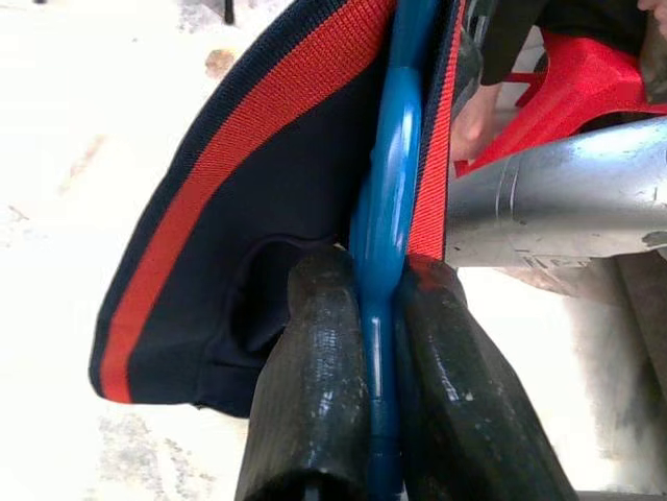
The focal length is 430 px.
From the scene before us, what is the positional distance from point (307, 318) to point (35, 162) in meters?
0.90

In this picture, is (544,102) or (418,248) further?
(544,102)

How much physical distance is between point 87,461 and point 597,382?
97.5 cm

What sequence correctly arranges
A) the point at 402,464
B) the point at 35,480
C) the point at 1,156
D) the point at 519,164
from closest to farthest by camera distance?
1. the point at 402,464
2. the point at 519,164
3. the point at 35,480
4. the point at 1,156

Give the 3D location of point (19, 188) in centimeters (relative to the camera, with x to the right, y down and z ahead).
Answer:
(-55.8, -11.2, 74.0)

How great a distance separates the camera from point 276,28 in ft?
0.29

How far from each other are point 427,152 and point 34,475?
0.78m

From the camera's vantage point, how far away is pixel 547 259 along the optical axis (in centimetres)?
34.7

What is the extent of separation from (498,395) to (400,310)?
0.071 ft

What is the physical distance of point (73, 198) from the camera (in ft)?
2.48

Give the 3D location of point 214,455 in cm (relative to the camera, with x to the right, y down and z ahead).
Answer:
(-19.7, 33.1, 68.3)

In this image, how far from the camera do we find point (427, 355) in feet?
0.20

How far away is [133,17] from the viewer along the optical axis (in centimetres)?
90.0

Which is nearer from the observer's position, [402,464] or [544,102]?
[402,464]

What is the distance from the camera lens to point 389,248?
77 millimetres

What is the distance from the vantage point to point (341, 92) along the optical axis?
9.2cm

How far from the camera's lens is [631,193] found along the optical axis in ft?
0.90

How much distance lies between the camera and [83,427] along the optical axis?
64.8cm

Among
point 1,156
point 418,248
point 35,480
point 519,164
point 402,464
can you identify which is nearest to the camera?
point 402,464

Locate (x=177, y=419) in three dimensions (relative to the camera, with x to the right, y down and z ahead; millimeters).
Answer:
(-257, 272, 685)

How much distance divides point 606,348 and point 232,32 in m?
1.08

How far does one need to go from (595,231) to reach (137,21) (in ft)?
3.23

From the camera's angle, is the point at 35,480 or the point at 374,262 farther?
the point at 35,480
